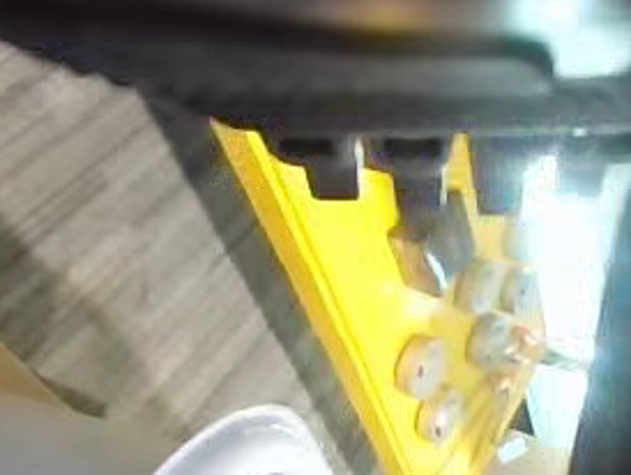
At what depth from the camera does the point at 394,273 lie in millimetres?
954

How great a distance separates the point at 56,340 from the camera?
0.86 meters

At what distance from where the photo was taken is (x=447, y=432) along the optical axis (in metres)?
1.18

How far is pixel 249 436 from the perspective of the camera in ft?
1.12

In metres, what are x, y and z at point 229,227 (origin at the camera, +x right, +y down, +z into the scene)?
(-0.115, -0.011, 1.014)

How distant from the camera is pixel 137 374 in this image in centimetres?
95.7

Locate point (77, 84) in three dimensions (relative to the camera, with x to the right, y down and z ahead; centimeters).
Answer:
(-24.6, -16.1, 81.9)

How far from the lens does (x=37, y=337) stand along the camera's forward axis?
0.85m

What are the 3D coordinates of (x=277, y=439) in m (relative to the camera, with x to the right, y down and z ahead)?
(-0.018, 0.102, 0.354)

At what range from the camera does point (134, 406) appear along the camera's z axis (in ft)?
3.17

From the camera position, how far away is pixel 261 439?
0.35m

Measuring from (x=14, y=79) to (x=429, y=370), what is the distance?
2.184ft

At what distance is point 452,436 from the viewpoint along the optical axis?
3.922 feet
